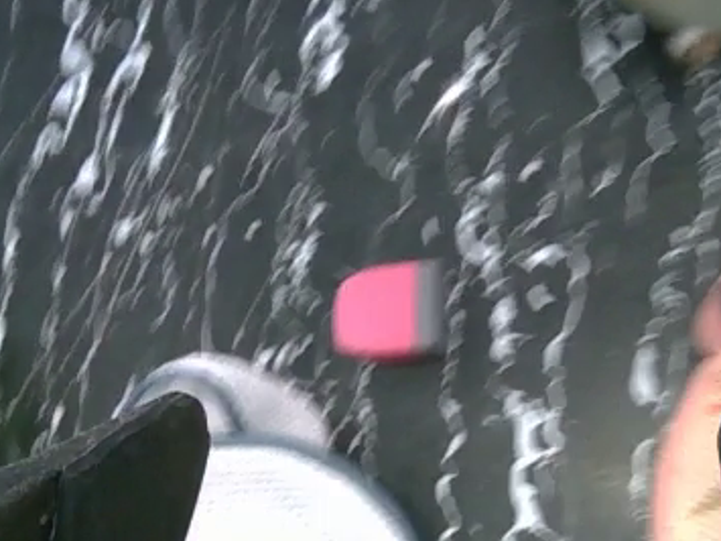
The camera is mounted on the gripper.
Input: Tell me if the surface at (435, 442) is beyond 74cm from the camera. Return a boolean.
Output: False
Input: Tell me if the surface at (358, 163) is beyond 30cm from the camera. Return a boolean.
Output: True
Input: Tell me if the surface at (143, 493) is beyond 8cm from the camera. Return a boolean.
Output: True
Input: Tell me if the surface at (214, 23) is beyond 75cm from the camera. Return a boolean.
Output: False
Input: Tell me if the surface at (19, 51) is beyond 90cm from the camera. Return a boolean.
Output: False
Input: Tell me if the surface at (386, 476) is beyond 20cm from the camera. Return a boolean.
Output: True
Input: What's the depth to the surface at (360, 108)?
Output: Approx. 49.2cm
